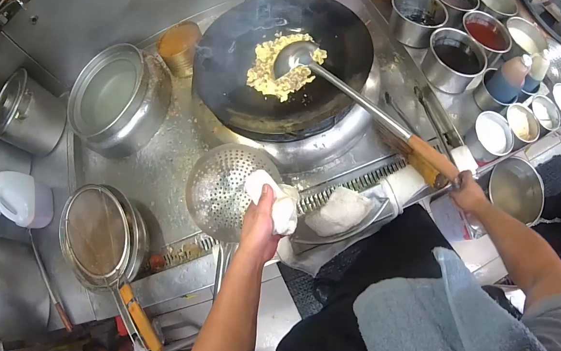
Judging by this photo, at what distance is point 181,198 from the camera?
32.78 inches

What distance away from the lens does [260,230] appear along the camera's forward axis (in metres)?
0.462

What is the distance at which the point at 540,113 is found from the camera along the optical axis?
644mm

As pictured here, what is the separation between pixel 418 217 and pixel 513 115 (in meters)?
0.412

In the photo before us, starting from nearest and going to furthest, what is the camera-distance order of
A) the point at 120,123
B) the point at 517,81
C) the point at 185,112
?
the point at 517,81
the point at 120,123
the point at 185,112

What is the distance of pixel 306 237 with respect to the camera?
693 mm

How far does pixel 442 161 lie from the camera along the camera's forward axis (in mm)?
496

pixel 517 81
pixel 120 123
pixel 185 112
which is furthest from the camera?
pixel 185 112

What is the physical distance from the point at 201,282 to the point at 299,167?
395 millimetres

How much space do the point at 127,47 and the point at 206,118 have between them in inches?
16.21

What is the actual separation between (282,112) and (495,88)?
0.596m

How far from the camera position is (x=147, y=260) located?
81.5 centimetres

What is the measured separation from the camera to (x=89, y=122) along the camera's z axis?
832mm

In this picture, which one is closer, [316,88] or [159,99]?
[316,88]

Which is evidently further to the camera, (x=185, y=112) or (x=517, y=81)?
(x=185, y=112)

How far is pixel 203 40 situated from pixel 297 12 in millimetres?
288

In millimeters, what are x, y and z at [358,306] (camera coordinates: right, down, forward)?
(92, 161, 328)

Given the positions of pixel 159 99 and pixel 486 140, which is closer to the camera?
pixel 486 140

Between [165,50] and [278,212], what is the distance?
71.6 centimetres

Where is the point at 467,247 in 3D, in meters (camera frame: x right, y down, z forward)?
(0.972, 0.384, 1.298)

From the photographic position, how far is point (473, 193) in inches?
19.94

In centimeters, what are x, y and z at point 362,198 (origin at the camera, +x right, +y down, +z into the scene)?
(18.8, 5.2, 65.7)

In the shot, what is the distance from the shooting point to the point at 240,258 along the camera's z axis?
17.69 inches
